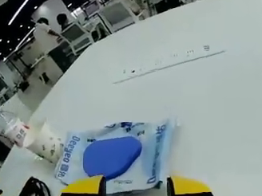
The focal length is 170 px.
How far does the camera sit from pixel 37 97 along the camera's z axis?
160.48 inches

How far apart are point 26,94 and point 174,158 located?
17.826 feet

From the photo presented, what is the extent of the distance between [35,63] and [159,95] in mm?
5253

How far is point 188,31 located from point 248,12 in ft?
0.73

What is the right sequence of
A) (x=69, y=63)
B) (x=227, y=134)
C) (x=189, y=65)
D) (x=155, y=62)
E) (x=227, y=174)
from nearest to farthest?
(x=227, y=174) < (x=227, y=134) < (x=189, y=65) < (x=155, y=62) < (x=69, y=63)

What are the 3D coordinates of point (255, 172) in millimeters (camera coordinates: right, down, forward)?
(130, 76, 128)

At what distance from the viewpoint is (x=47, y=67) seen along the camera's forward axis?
443.1 centimetres

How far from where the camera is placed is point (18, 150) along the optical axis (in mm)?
477

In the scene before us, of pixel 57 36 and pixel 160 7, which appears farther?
pixel 57 36

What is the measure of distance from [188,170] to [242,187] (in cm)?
6.8

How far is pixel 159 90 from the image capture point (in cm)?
32.3

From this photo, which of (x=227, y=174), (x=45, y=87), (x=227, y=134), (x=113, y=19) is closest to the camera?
(x=227, y=174)

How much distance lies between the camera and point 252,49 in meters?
0.27

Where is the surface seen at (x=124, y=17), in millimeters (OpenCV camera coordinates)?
(-95, -1101, 2109)

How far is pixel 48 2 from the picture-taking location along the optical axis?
4.46m

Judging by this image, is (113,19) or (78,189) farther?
(113,19)

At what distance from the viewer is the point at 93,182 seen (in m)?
0.09

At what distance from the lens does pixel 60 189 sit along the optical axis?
0.822 ft

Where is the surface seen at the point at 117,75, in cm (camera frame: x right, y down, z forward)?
(-4.0, -6.5, 48.0)

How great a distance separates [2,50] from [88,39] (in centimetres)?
411.6

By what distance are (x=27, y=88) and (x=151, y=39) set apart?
516.3 centimetres

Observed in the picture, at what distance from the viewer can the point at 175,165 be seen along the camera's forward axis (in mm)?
190

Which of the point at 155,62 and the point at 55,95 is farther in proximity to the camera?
the point at 55,95
